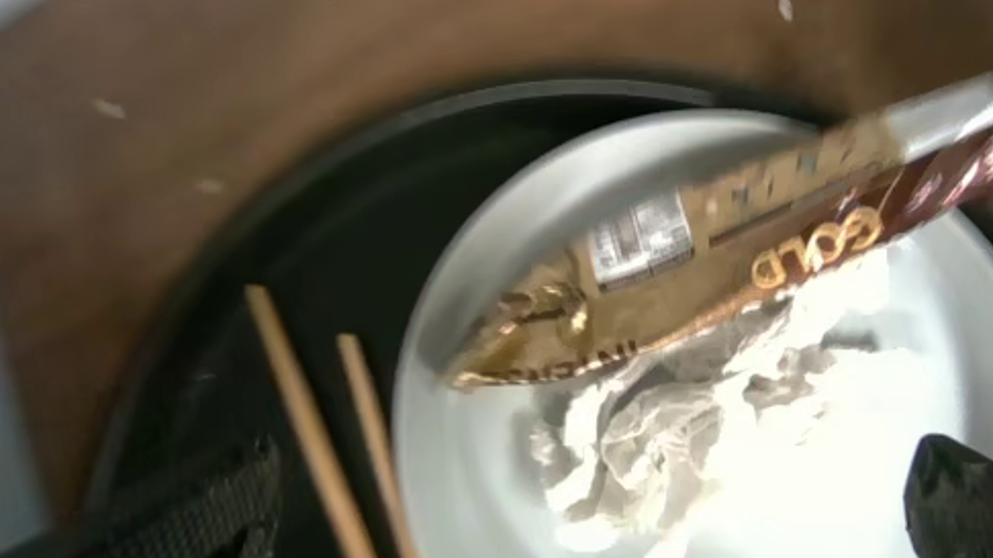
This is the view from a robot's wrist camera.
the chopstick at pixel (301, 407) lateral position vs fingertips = 0.105 m to the left
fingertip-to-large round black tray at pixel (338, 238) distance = 0.178 m
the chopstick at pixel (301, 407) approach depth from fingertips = 0.117 m
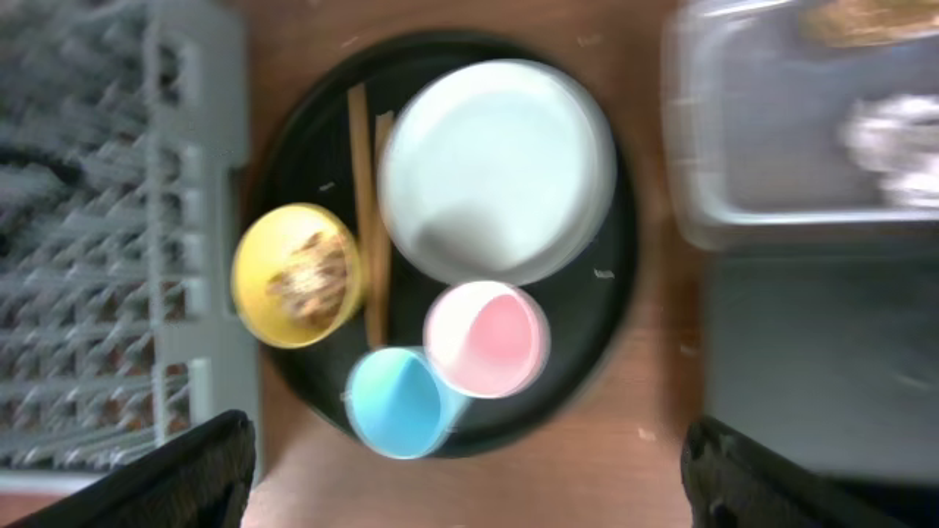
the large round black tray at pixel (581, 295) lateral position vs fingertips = 0.090 m to the right
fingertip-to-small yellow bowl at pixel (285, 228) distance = 0.379 m
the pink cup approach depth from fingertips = 0.219 m
